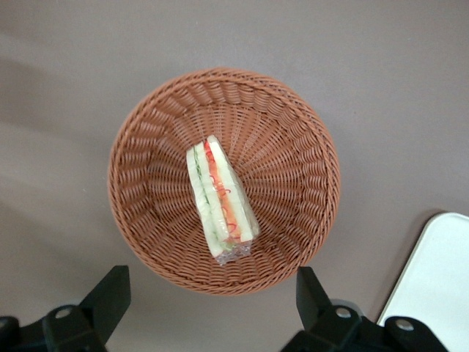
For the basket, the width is 29.0 cm.
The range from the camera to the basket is 36.6 cm.
